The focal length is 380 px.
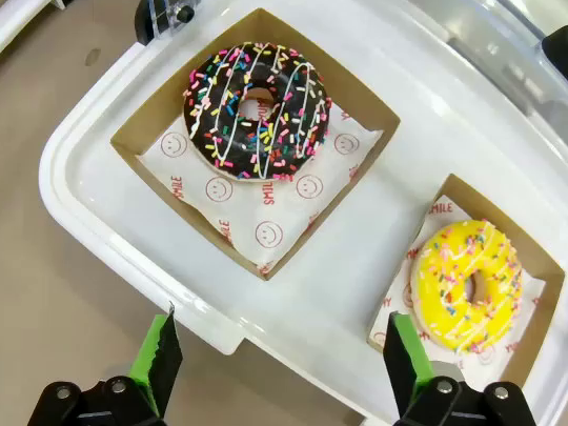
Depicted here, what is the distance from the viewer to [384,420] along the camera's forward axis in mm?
230

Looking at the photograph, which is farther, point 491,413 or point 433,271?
point 433,271

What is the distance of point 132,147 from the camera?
9.02 inches

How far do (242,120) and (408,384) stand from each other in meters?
0.17

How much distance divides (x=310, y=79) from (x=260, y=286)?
0.14 meters

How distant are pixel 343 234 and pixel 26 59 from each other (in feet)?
0.95

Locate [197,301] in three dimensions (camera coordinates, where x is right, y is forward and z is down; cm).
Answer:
(-5.1, 21.5, 5.2)

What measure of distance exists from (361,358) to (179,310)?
12.4 centimetres

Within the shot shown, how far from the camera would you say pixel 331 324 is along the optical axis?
0.24 m

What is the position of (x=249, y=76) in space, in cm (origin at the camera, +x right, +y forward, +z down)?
(-2.1, 22.6, -8.5)

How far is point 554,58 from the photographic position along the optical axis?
8.3 centimetres

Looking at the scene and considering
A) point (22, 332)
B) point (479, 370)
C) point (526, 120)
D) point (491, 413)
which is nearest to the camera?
point (491, 413)

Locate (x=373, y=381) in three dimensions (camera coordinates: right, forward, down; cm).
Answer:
(6.2, 24.0, 11.5)

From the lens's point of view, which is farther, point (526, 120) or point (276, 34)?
point (526, 120)

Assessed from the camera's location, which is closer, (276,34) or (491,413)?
(491,413)

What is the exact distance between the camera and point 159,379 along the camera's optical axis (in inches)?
4.23

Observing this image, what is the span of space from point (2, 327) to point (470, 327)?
1.068 feet

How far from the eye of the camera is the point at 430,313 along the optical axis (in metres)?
0.23

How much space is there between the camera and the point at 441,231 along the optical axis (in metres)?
0.24

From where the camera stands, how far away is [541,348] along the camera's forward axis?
0.24 m

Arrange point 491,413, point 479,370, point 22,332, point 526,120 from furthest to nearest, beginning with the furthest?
point 526,120
point 479,370
point 22,332
point 491,413

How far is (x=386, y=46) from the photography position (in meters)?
0.29

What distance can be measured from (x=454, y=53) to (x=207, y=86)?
21.3 cm
